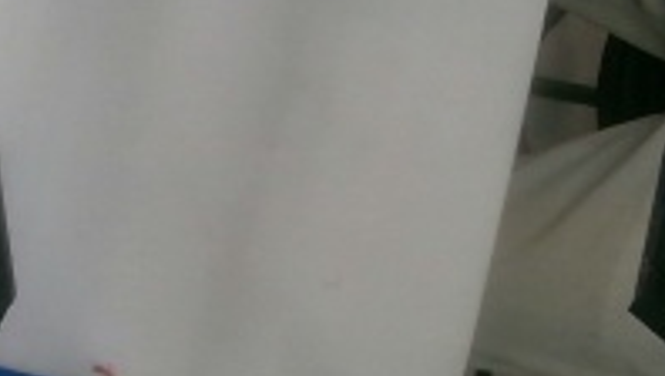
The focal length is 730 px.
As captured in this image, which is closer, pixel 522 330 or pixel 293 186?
pixel 293 186

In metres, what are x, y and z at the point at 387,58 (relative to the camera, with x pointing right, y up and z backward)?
(0.021, 0.052, -0.296)

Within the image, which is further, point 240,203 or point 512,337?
point 512,337

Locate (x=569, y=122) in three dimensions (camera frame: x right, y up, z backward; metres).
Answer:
(0.277, 0.079, -0.896)

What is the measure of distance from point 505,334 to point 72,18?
314 mm

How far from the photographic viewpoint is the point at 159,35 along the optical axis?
0.945 ft

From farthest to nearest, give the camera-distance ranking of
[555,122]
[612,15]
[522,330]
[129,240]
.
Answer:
[555,122] → [612,15] → [522,330] → [129,240]

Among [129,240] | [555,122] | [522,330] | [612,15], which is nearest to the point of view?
[129,240]

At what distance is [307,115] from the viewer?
296 mm

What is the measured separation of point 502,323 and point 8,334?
286mm

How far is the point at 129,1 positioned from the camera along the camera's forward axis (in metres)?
0.286

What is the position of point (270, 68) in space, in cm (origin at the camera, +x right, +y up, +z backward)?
(-2.6, 4.8, -29.3)

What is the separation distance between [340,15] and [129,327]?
0.155 m

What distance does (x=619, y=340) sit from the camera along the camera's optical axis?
17.82 inches

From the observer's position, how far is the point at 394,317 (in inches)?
12.11

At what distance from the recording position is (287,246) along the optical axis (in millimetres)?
301

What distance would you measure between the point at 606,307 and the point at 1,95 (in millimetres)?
350

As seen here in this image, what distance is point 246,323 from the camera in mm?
304

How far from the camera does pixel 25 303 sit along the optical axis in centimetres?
29.6

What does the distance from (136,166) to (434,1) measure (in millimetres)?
138

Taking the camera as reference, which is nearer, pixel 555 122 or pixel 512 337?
pixel 512 337

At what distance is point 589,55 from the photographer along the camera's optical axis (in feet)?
2.981

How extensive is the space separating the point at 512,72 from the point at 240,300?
14.4 cm
